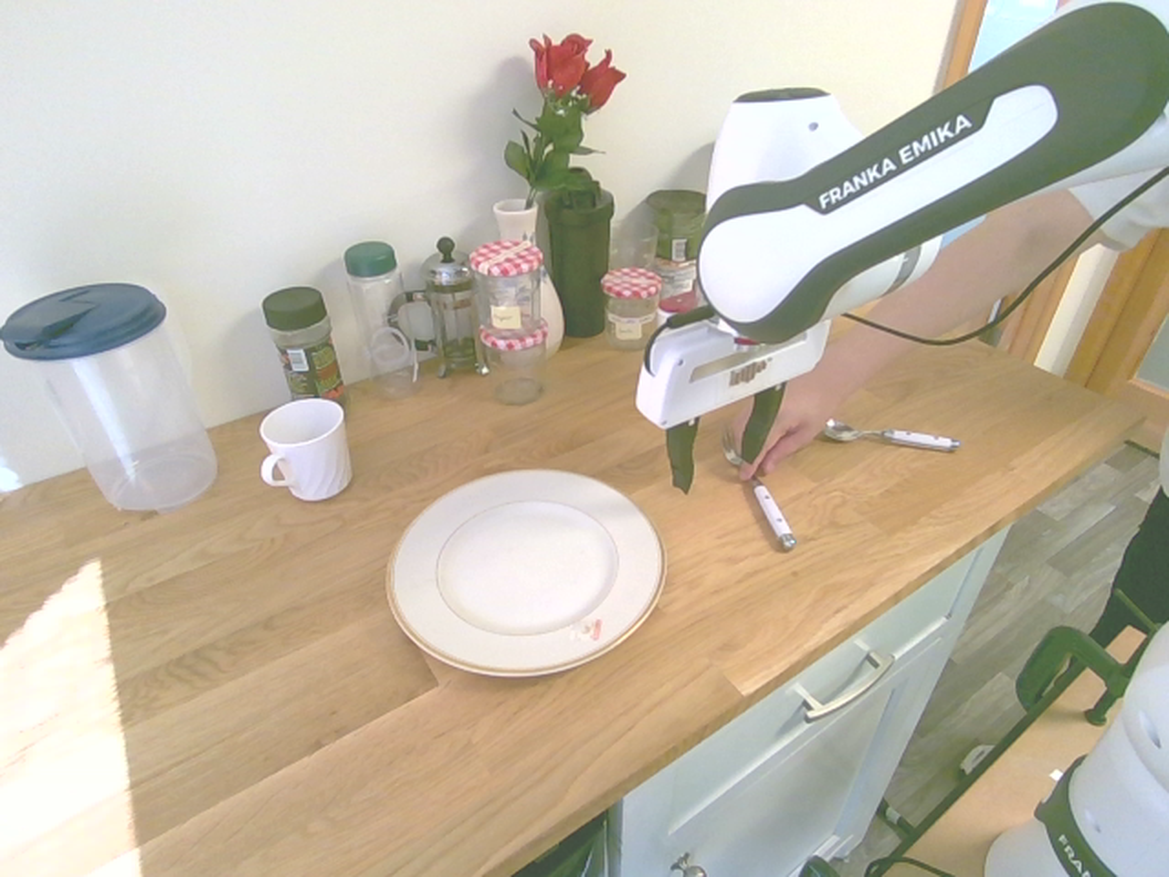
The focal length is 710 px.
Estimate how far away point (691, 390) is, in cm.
59.5
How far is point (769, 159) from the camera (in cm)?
49.8
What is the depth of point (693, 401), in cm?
60.4
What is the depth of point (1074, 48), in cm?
29.5
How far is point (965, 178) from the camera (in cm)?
33.8
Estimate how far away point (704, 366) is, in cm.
59.3
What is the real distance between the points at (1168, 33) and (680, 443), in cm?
42.6
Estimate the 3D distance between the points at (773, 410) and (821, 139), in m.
0.273
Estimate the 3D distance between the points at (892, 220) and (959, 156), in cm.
4.1
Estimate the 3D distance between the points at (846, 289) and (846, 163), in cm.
7.6
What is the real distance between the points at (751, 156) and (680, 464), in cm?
28.0
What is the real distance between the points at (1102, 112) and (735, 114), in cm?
25.5
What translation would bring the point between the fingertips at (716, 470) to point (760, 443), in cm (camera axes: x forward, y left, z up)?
-0.2, -4.3, 2.7
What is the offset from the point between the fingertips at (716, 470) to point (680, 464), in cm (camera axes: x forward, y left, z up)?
-4.2, 4.2, 0.7
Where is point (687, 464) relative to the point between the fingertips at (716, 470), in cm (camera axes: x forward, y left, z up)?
-5.1, 3.7, 0.7
